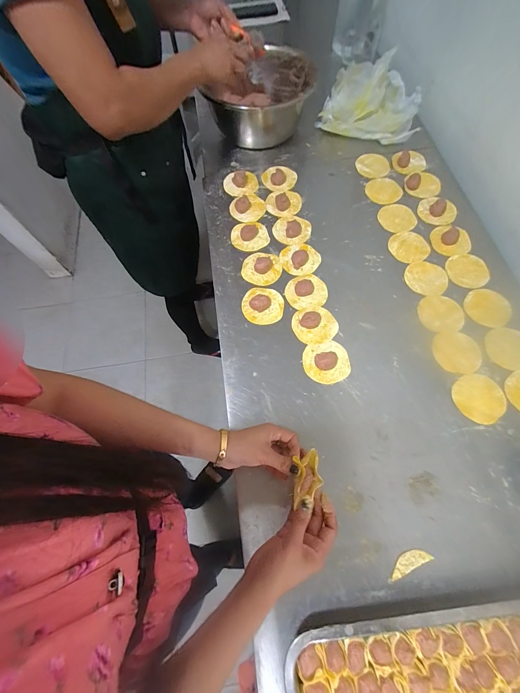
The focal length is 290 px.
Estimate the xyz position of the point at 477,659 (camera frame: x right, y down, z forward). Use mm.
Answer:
(255, 369, 342)

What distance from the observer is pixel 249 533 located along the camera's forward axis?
0.425 m

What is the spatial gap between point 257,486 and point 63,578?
12.24 inches

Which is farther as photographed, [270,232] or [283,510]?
[270,232]

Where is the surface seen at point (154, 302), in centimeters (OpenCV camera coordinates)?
(-52.5, -22.2, 144.7)

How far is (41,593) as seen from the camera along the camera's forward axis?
0.161m

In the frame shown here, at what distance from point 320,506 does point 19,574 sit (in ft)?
1.094

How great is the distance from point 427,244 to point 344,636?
2.211 feet

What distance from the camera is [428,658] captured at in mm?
344

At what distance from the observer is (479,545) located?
0.409 meters

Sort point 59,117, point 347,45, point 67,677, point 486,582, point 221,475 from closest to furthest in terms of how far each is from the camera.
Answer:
point 67,677 → point 486,582 → point 59,117 → point 347,45 → point 221,475

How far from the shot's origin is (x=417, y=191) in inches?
26.49

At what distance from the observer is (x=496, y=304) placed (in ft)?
1.801

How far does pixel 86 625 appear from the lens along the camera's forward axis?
0.175 meters

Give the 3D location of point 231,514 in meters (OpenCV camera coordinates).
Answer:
(-0.109, 0.644, 1.115)

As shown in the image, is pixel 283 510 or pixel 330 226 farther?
pixel 330 226

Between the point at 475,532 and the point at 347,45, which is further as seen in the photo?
the point at 347,45

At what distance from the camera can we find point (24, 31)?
1.340 feet

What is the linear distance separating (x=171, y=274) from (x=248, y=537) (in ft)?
2.342

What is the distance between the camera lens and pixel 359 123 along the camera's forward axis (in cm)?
71.7

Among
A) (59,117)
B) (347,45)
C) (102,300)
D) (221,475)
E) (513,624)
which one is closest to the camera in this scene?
(513,624)

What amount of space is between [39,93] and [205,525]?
1287 mm

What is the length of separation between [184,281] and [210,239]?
0.945 ft
